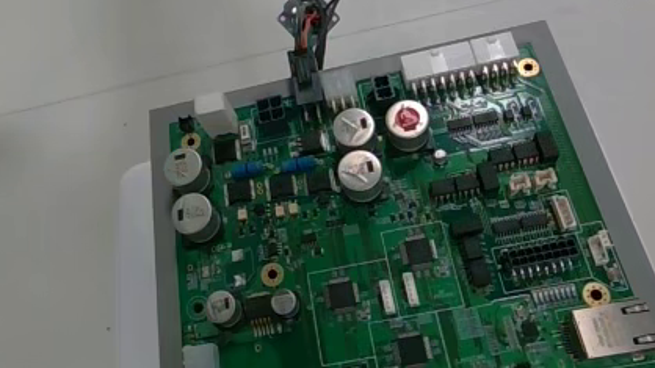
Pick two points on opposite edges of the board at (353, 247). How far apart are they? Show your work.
Physical size ≈ 17.3 cm
Edges: (180, 277), (597, 206)
Apparent size = √((597 - 180)² + (277 - 206)²) = 423 px
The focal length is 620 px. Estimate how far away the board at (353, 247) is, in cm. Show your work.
Distance from the camera = focal length · physical size / apparent size = 620 · 17.3 / 423 = 25.4 cm
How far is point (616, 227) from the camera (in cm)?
23.6
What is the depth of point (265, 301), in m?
0.250
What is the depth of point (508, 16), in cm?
45.2
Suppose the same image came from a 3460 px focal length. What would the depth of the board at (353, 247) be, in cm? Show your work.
Distance from the camera = focal length · physical size / apparent size = 3460 · 17.3 / 423 = 141.5 cm
